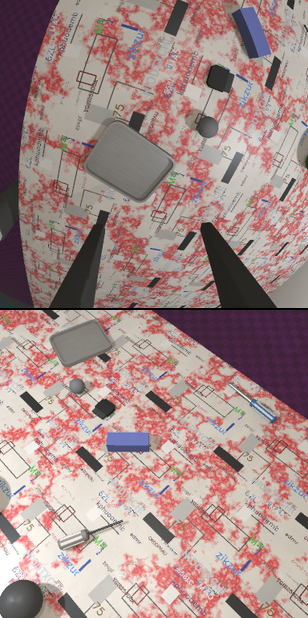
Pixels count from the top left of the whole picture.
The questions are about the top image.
camera-to-plug at (x=219, y=78) distance ... 27 cm
camera-to-tray at (x=129, y=162) distance ... 31 cm
camera-to-spot at (x=63, y=139) distance ... 29 cm
camera-to-block at (x=251, y=32) distance ... 22 cm
camera-to-spot at (x=264, y=158) distance ... 34 cm
